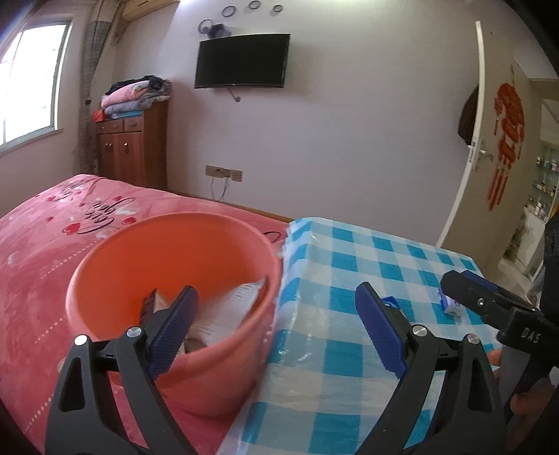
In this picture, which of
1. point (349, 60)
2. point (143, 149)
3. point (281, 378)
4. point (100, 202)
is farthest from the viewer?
point (143, 149)

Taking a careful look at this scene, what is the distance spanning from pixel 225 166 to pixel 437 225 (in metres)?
1.793

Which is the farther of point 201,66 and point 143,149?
point 143,149

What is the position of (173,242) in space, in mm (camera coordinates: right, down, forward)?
(-138, 19, 265)

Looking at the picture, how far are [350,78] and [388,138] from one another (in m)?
0.480

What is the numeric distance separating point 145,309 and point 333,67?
1565 millimetres

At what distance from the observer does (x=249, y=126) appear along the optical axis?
57.58 inches

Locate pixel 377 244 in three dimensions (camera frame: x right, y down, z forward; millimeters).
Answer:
(257, 41, 502)

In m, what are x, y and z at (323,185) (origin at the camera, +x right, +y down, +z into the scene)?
(0.343, -0.313, 1.520)

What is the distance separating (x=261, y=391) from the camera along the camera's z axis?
0.643 feet

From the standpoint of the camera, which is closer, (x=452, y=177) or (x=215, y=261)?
(x=215, y=261)

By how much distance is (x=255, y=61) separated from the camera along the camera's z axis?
3.718ft

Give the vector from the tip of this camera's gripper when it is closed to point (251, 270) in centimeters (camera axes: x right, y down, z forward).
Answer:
(-2.9, 1.5, 12.0)

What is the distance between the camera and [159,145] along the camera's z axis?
163.5 cm

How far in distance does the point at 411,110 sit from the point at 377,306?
155.0cm

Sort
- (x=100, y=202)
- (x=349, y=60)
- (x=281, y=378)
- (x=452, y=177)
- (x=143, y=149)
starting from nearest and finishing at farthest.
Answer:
1. (x=281, y=378)
2. (x=100, y=202)
3. (x=349, y=60)
4. (x=452, y=177)
5. (x=143, y=149)

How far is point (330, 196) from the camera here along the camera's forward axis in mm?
1540

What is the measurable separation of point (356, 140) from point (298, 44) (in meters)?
0.810

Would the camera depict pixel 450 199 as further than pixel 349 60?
Yes

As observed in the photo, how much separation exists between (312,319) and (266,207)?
147.2cm

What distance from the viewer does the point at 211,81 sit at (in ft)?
4.188

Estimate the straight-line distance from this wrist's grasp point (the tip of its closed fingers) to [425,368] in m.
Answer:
0.098

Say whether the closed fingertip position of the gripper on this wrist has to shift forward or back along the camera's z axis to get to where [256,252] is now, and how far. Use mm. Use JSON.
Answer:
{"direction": "forward", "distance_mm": 106}

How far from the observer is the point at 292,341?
0.860 ft

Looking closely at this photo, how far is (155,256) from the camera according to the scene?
253mm

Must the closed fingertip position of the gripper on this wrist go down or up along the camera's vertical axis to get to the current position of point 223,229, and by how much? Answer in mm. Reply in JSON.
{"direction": "up", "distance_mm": 34}

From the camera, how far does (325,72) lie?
44.65 inches
